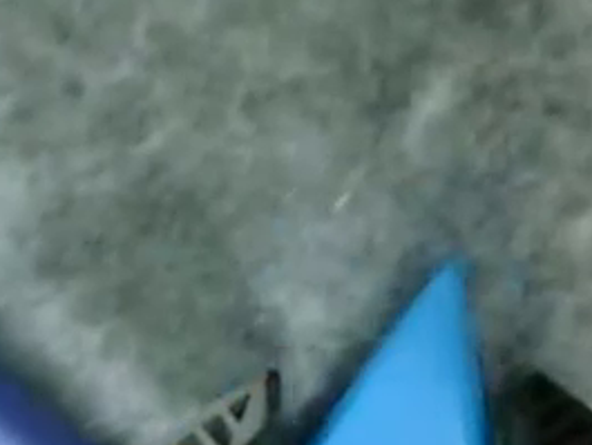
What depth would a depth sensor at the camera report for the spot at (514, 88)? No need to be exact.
approx. 0.10 m
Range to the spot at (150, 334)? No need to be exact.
approx. 0.12 m
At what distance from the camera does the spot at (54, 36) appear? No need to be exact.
approx. 0.10 m
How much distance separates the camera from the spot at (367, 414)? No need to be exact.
approx. 0.11 m
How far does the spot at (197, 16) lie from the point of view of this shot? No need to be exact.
approx. 0.10 m
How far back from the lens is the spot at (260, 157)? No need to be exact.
approx. 0.11 m
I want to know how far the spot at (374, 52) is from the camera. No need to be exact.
approx. 0.10 m
